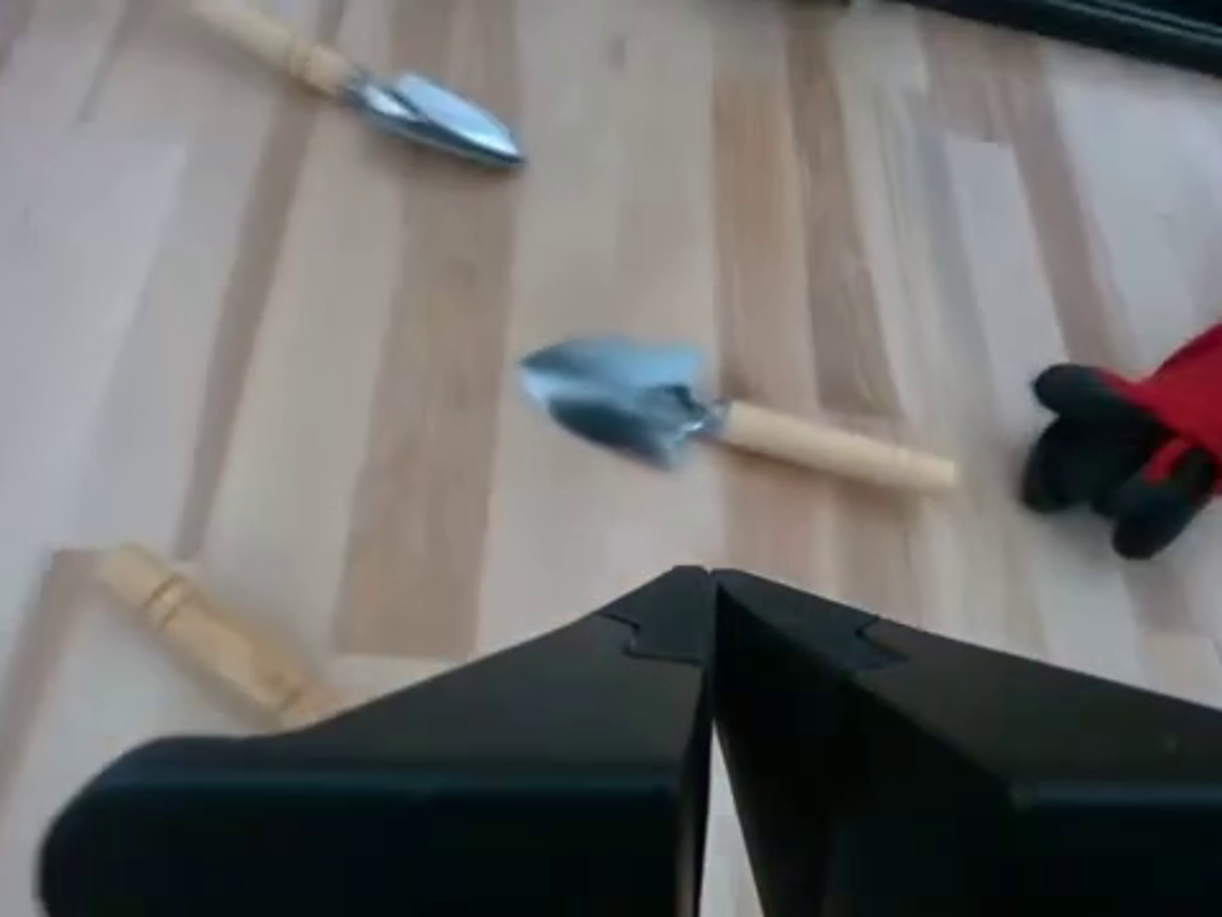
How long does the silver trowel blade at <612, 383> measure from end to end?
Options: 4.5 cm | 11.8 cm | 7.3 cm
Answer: 7.3 cm
